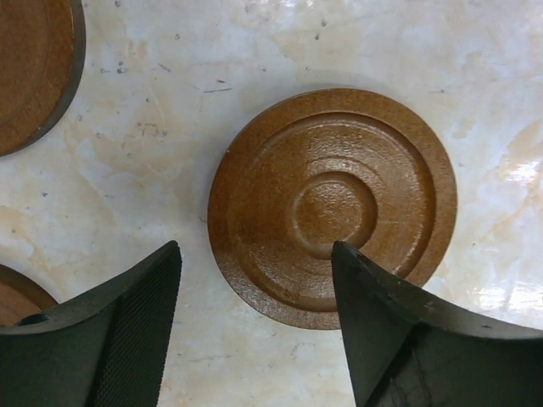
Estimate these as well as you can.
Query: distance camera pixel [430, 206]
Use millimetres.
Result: 164
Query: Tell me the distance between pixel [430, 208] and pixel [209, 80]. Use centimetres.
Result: 11.1
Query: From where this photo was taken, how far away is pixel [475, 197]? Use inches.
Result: 6.9
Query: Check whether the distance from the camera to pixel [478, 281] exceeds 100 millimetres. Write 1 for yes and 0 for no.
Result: 1
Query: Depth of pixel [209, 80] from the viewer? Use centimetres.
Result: 15.2
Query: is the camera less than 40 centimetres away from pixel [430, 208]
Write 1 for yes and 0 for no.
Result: 1
